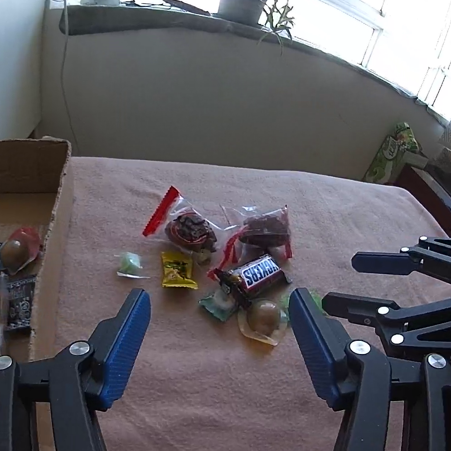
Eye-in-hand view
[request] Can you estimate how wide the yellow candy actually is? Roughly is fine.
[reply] around 3 centimeters
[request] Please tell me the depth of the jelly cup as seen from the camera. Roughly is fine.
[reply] around 21 centimeters
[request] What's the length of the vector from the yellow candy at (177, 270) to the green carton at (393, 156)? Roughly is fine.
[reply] around 102 centimeters
